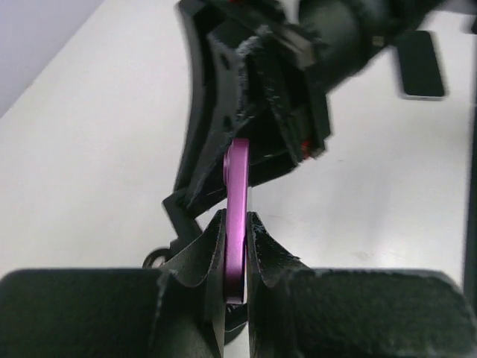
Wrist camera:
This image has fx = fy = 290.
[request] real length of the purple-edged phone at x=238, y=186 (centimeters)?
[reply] 6.6 cm
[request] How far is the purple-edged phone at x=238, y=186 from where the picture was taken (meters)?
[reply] 0.118 m
